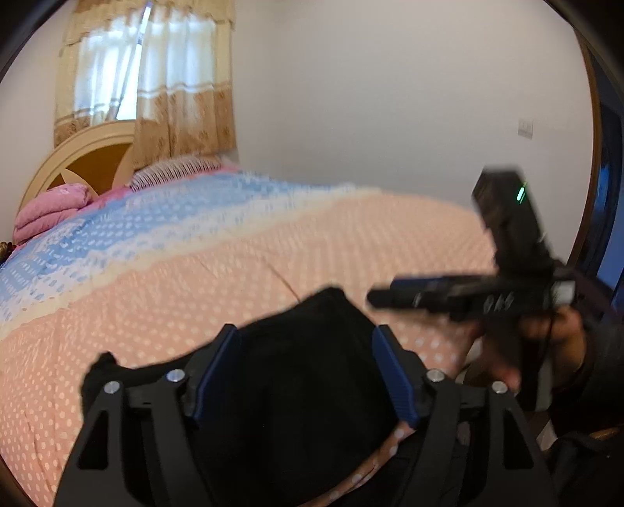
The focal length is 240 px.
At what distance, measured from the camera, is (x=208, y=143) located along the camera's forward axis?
1.62 metres

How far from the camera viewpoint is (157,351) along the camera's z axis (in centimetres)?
23.5

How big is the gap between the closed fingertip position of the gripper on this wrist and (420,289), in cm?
9.7

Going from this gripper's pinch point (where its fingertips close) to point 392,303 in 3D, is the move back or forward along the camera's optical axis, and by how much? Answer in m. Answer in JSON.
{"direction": "forward", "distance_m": 0.047}

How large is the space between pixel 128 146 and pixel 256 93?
1189 mm

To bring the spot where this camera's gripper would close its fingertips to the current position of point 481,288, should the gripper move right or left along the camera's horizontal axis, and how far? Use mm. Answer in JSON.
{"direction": "right", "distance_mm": 128}

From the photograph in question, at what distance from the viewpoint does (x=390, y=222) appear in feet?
1.60

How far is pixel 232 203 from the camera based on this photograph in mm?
738

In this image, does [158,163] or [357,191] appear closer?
[357,191]

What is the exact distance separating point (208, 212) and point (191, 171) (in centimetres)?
94.7

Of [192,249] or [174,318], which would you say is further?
[192,249]

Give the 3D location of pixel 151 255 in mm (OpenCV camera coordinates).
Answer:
(-344, -25, 456)

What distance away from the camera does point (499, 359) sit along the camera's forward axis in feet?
0.49

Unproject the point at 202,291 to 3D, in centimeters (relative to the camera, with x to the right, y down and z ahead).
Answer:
(-15.5, 3.9, 33.6)

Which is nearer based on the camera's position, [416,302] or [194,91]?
[416,302]

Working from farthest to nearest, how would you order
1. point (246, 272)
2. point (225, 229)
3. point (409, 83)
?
point (409, 83), point (225, 229), point (246, 272)

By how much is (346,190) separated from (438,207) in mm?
313

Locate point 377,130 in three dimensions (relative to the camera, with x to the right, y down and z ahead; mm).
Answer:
(463, -871, 1300)

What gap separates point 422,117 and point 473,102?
0.34 metres

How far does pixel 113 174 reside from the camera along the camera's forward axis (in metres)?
1.22

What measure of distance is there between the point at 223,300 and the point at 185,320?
62mm

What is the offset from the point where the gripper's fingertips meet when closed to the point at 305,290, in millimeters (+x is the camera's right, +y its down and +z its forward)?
(2, -2, 198)

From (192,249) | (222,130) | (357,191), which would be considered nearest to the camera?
(192,249)

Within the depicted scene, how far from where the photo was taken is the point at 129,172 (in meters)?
1.30

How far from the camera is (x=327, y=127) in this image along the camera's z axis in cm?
155.0

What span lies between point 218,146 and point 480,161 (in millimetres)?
1883

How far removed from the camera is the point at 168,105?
124.6 cm
